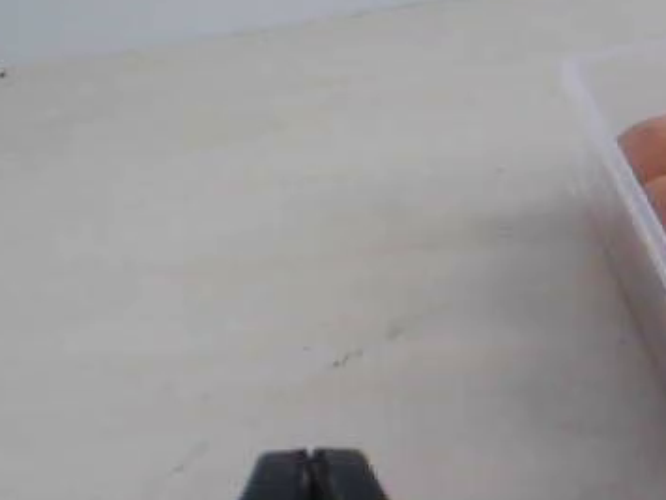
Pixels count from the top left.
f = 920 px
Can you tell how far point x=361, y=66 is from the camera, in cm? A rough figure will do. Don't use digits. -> fifty-nine centimetres
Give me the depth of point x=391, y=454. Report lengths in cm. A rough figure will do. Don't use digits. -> thirty-two centimetres
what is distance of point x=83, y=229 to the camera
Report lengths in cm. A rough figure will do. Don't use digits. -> forty-seven centimetres
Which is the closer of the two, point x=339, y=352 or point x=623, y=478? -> point x=623, y=478
